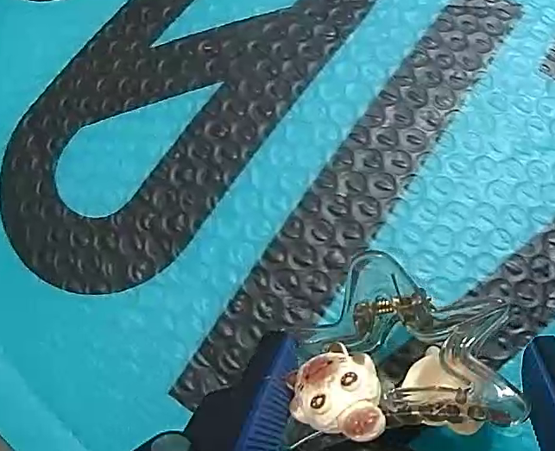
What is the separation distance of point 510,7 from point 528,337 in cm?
11.7

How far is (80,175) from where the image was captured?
0.551 feet

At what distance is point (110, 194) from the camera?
0.17m

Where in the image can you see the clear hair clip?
(407, 366)

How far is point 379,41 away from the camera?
0.17m

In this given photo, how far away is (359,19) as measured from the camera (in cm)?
17.1

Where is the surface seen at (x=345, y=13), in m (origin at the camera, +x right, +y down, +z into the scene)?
(0.021, -0.074, 0.172)

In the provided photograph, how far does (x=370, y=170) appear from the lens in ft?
0.51

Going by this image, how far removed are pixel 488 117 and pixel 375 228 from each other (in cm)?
5.2

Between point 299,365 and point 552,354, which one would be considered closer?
point 552,354

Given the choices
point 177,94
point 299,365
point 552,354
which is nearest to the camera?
point 552,354

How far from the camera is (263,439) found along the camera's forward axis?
96 millimetres

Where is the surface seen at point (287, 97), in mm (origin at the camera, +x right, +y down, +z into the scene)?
(3, -41, 166)

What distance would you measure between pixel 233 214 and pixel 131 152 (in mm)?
41

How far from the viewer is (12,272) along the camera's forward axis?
16.2cm

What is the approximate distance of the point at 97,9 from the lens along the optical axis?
0.19 meters

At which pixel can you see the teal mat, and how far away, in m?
(235, 107), 0.168 m

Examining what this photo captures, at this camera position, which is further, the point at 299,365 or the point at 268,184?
the point at 268,184

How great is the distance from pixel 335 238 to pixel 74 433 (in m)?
0.10
